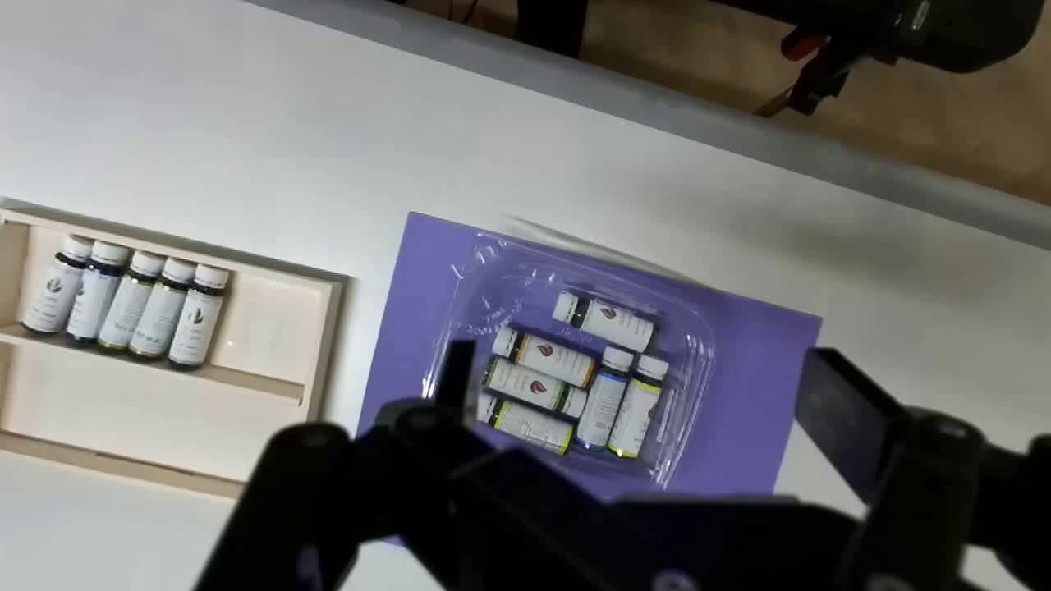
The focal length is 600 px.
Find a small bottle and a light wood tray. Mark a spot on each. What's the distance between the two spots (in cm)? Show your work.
Small bottle: pixel (52, 304), depth ≈ 45.8 cm
Light wood tray: pixel (107, 413), depth ≈ 47.9 cm
Difference across the image ≈ 9.0 cm
Depth difference = 47.9 − 45.8 = 2.1 cm
Distance = √(difference across the image² + depth difference²) = √(9.0² + 2.1²) = 9.2 cm
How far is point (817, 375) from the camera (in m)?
0.151
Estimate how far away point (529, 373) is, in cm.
44.9
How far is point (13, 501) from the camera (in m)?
0.487
